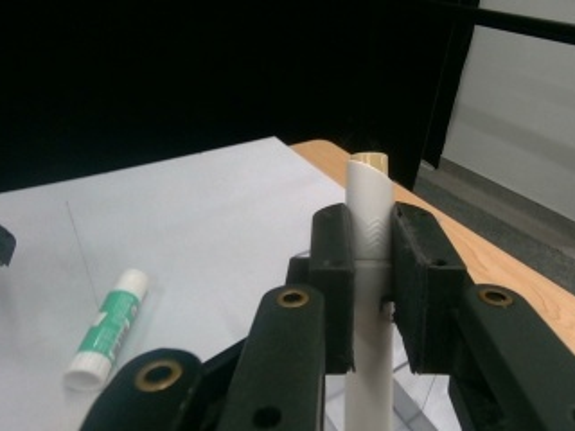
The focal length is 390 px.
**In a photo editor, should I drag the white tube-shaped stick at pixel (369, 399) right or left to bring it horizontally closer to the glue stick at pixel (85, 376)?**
left

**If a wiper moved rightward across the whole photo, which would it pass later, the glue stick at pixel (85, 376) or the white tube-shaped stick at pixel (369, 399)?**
the white tube-shaped stick

